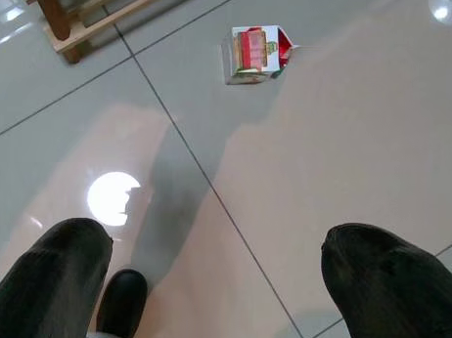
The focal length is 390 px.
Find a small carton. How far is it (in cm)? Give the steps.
Location: (254, 52)
Edges: (222, 56), (289, 53)
Size in the image = √((289 - 222)² + (56 - 53)²) = 67 px
True size ≈ 10.8 cm
Distance from the camera = focal length × true size / size in the image = 390 × 10.8 / 67 = 62.9 cm
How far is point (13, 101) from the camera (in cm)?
63.4
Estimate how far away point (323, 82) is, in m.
0.682
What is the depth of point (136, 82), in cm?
65.2
